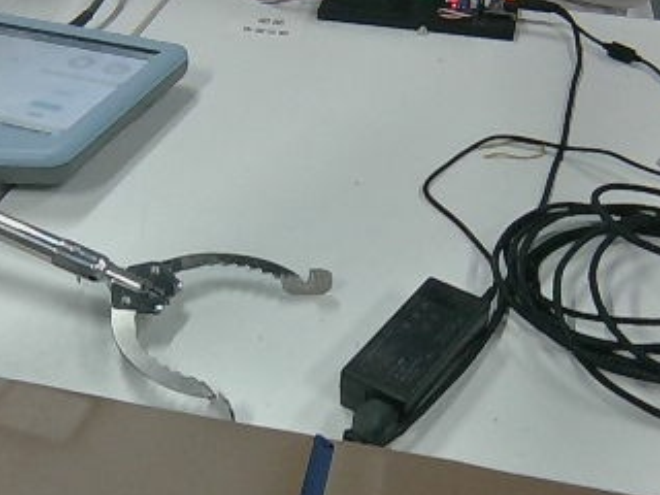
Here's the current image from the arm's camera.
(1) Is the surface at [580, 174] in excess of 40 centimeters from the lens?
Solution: Yes.
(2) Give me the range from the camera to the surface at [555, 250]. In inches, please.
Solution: Approximately 26.9 inches.
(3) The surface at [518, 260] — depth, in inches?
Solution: Approximately 26.1 inches.
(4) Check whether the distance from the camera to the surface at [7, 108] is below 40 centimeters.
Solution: No.
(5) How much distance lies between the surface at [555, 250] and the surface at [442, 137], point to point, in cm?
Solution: Approximately 17.3 centimeters.
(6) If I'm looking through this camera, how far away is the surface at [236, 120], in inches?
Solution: Approximately 32.5 inches.
